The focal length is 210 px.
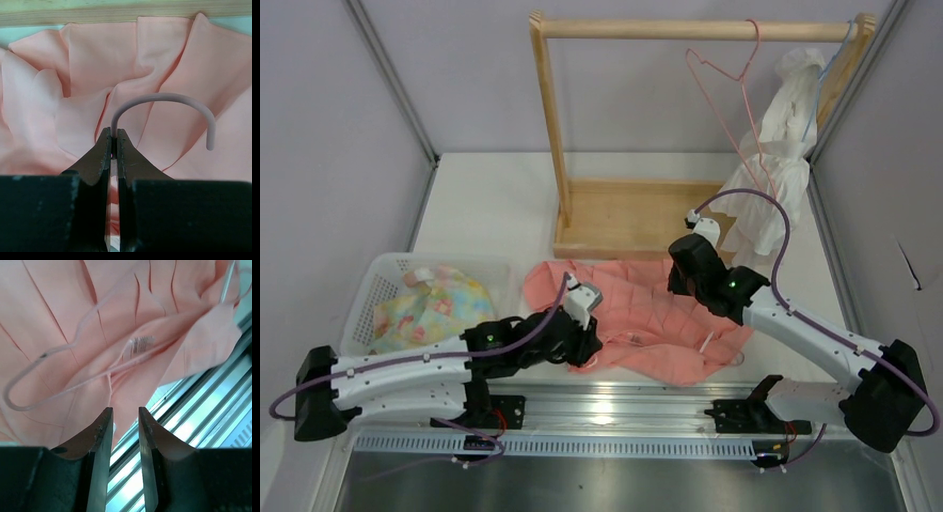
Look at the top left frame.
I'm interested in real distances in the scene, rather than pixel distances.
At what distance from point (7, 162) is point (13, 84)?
13.3 cm

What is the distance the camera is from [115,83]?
27.4 cm

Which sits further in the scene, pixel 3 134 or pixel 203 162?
pixel 3 134

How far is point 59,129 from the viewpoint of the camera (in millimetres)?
228

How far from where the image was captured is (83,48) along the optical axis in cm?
27.4

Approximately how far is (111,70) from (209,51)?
12.3cm

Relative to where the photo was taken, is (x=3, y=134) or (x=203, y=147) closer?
(x=203, y=147)

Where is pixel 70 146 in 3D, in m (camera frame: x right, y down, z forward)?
(-0.064, 0.023, 0.234)

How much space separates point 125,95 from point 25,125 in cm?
14.8

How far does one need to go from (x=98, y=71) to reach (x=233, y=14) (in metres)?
0.168

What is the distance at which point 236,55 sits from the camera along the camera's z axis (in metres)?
0.245

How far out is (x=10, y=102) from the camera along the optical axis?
27.8cm

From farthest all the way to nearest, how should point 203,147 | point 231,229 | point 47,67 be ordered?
1. point 47,67
2. point 203,147
3. point 231,229

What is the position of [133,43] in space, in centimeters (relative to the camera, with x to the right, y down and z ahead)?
(0.9, -10.7, 26.7)

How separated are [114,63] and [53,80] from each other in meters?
0.083

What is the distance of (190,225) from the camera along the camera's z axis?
0.115 feet

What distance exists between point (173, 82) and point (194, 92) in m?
0.028

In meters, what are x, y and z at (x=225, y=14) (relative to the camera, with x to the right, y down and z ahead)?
(0.107, -0.120, 0.225)

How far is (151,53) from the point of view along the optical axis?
250mm

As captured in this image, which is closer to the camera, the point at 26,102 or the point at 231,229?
the point at 231,229

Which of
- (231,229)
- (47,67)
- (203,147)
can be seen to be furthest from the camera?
(47,67)

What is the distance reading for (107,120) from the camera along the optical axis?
0.242 m

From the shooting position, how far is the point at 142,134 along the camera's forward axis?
0.241m
